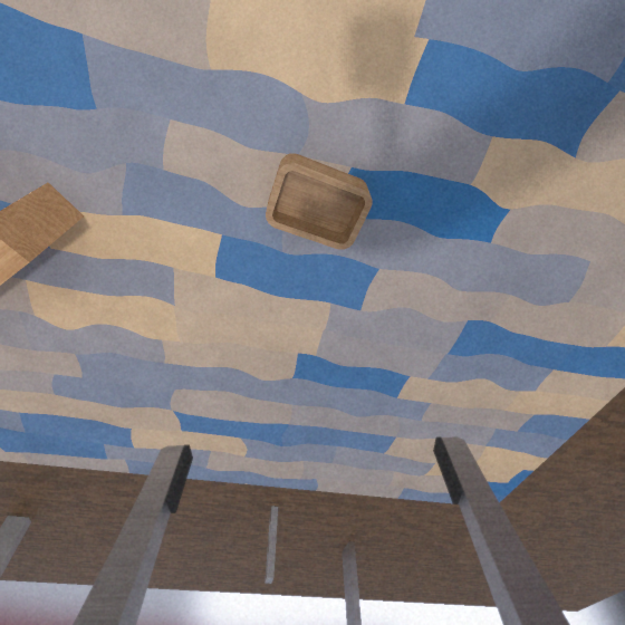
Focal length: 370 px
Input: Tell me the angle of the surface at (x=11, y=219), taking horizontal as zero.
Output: 90°
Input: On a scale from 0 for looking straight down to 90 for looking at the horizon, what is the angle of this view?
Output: 38°
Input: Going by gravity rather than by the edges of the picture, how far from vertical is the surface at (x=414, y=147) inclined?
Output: 90°
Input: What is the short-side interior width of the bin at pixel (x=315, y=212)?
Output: 5.0 cm
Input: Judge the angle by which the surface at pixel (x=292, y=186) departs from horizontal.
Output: 0°
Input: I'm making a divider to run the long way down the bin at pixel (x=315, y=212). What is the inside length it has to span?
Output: 7.6 cm
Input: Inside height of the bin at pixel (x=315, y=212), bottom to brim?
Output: 2.5 cm
